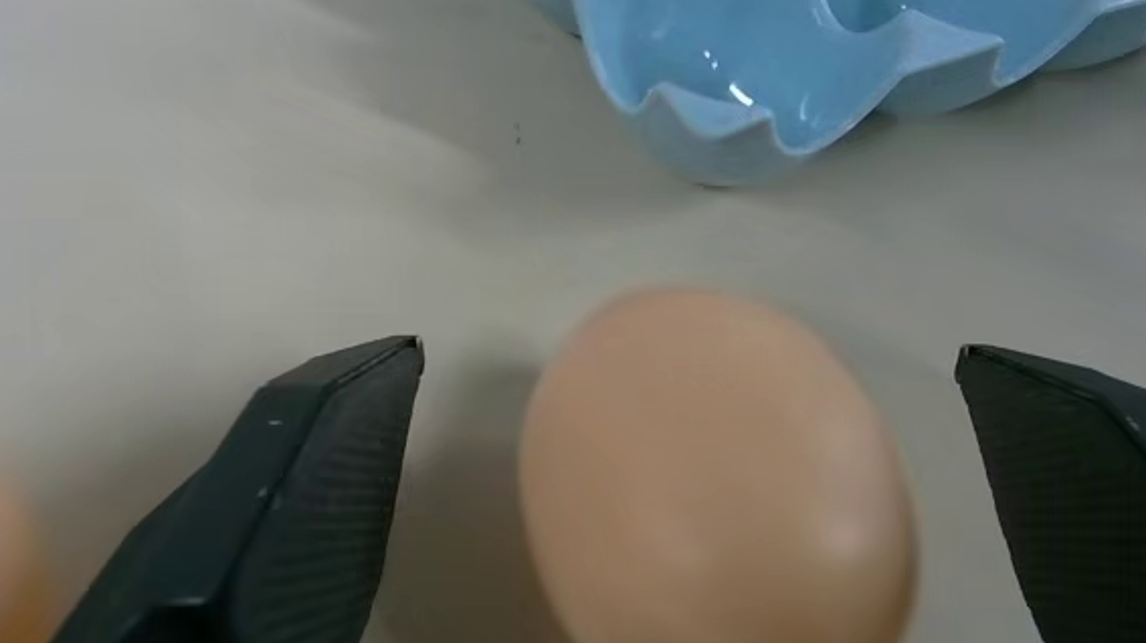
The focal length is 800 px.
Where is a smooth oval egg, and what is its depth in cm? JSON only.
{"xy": [718, 510], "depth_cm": 7.0}
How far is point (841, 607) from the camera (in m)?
0.069
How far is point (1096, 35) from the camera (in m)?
0.155
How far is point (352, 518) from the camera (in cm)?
7.6
